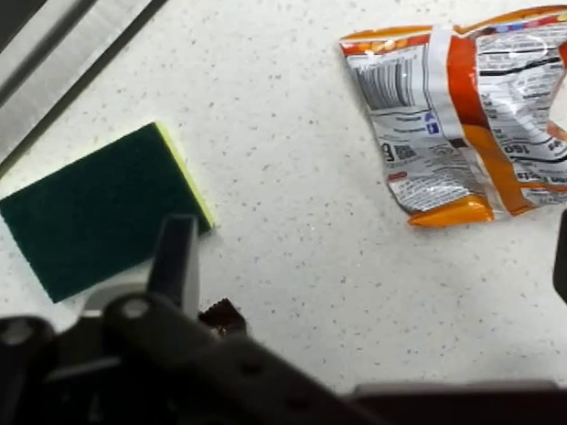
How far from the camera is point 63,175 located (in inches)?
15.01

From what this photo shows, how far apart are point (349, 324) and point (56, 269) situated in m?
0.18

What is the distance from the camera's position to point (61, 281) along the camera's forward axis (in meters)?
0.40

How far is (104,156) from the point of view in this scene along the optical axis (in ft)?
1.24

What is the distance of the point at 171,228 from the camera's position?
0.15 meters

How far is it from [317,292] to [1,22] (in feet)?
0.85

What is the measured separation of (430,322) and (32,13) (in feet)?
1.00

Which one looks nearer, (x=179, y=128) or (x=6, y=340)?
(x=6, y=340)

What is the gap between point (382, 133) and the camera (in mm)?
358

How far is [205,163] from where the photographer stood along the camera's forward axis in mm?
386

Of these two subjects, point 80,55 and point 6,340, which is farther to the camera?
point 80,55

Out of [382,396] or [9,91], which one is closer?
[382,396]

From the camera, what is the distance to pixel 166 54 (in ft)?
1.22

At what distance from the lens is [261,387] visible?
91 mm

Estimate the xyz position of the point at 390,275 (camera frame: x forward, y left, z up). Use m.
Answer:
(0.393, -0.061, -0.036)

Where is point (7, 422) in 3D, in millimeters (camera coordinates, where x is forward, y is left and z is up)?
(90, 37, -28)

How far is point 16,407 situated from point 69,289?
1.045 ft
